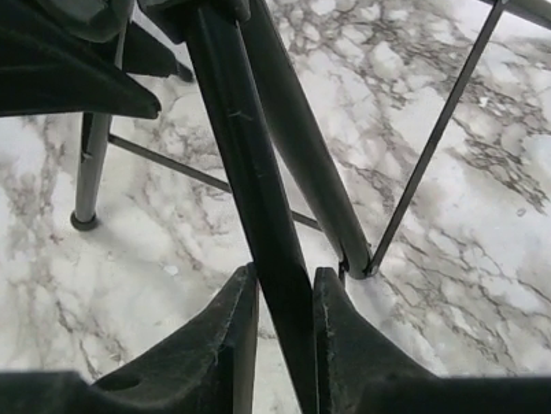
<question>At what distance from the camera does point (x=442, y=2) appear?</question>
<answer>It's about 0.417 metres away.</answer>
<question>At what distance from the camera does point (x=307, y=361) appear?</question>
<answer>It's about 0.141 metres away.</answer>
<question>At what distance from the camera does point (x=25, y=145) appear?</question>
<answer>It's about 0.495 metres away.</answer>
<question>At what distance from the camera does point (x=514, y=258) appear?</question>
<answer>It's about 0.303 metres away.</answer>
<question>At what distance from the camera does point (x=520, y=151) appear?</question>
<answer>It's about 0.334 metres away.</answer>
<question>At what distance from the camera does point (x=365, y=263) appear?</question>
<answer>It's about 0.304 metres away.</answer>
